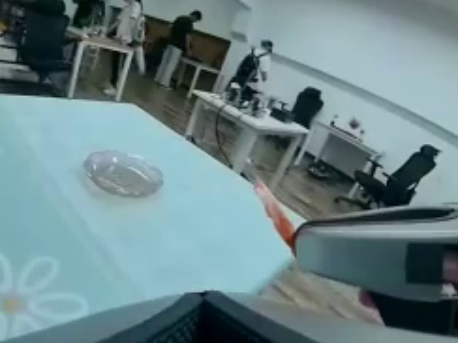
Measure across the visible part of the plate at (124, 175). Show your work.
Actual size ≈ 16.0 cm
Edge pixels: (83, 164), (161, 184)
Apparent size = √((161 − 83)² + (184 − 164)²) = 81 px
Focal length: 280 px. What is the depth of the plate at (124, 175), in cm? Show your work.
Depth = focal length × actual size ÷ apparent size = 280 × 16.0 ÷ 81 = 55.3 cm
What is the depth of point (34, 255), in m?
0.316
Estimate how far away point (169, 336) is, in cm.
7.9
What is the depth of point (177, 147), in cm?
81.6
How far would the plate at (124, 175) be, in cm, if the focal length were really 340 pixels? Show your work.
Depth = focal length × actual size ÷ apparent size = 340 × 16.0 ÷ 81 = 67.2 cm
